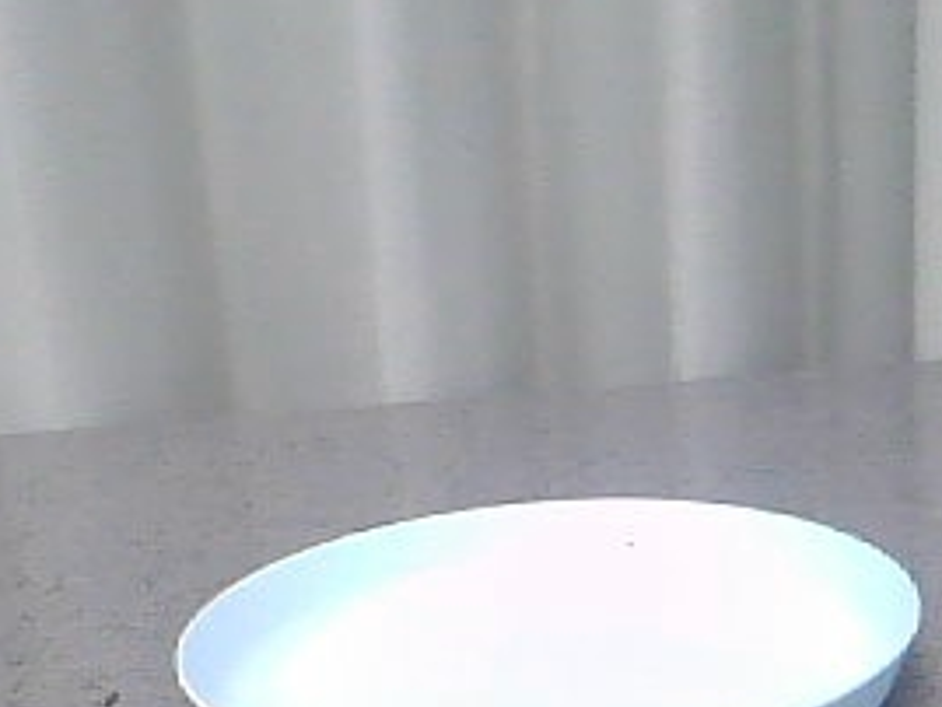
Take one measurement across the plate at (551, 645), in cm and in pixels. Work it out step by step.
True size ≈ 17.6 cm
Opposite edges: (189, 701), (918, 628)
Size in pixels = √((918 − 189)² + (701 − 628)²) = 733 px
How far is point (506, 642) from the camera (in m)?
0.471
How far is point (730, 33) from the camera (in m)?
0.721
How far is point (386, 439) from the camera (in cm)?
70.9
